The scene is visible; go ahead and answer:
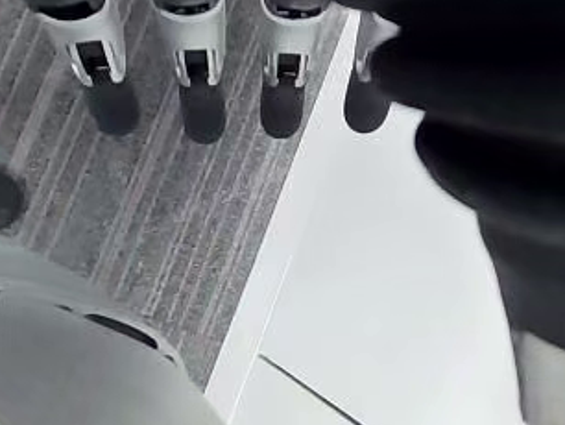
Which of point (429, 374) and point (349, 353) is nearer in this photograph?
point (429, 374)

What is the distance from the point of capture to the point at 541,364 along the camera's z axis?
7.7 centimetres

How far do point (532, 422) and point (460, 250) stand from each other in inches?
11.13

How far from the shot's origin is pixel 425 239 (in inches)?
15.57

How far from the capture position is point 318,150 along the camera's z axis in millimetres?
627

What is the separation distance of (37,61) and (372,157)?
0.320 m

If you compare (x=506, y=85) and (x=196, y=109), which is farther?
(x=196, y=109)

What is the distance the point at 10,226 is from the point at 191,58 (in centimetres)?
42.6

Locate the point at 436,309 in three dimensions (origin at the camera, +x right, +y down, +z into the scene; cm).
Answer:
(9.9, 6.2, 35.9)

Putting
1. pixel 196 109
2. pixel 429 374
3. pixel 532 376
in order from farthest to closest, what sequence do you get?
pixel 429 374 > pixel 196 109 > pixel 532 376

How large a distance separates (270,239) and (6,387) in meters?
0.529

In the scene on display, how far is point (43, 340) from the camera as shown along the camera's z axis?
0.375 feet

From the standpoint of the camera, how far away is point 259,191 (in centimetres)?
61.6

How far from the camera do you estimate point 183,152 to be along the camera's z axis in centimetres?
57.9

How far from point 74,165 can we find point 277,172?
0.683ft

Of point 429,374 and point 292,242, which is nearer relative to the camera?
point 429,374

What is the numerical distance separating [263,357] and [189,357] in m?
0.081

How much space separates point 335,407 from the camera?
434 mm

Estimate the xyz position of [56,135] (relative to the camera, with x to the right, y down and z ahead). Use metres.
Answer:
(-0.212, -0.072, 0.532)

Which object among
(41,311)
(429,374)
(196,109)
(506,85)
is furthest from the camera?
(429,374)

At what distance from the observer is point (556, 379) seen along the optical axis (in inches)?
3.02

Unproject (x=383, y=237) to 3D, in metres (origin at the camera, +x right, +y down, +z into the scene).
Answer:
(0.080, 0.020, 0.446)

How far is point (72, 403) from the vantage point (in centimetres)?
9.7
